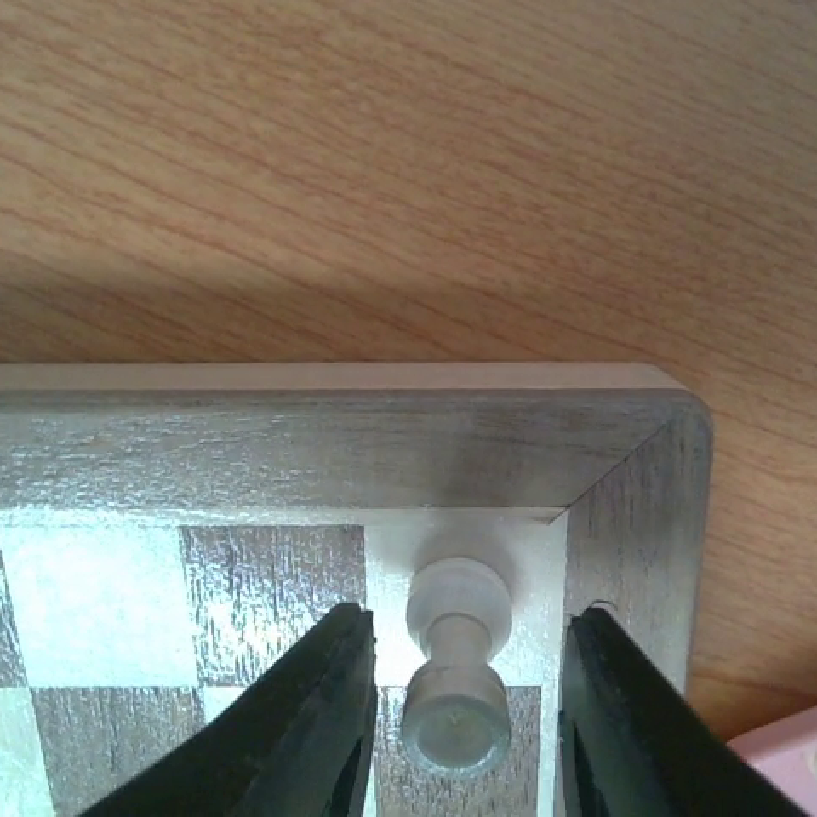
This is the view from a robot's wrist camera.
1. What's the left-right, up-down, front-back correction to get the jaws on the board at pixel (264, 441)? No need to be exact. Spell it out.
three centimetres left; two centimetres up; two centimetres forward
